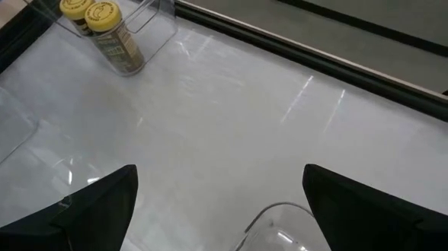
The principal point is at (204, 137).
To reach the lid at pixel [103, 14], what x, y, z offset in cm should be added to the fingertip position? Axes are the camera's: x right, y down, z forward.
Answer: (-14.8, -18.7, 22.8)
Please state where the olive-labelled jar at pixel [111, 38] is relative to the camera as three numbers (x, y, z) in cm, using axes x right, y down, z forward.
Answer: (-13.4, -14.4, 36.0)
